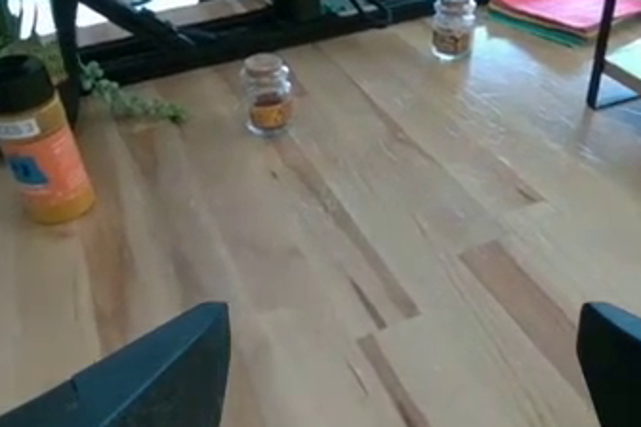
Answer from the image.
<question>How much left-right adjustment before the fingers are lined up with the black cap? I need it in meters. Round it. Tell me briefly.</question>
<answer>0.22 m to the left, roughly.</answer>
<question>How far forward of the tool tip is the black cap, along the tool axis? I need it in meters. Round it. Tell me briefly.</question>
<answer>The black cap is 0.29 m ahead.</answer>
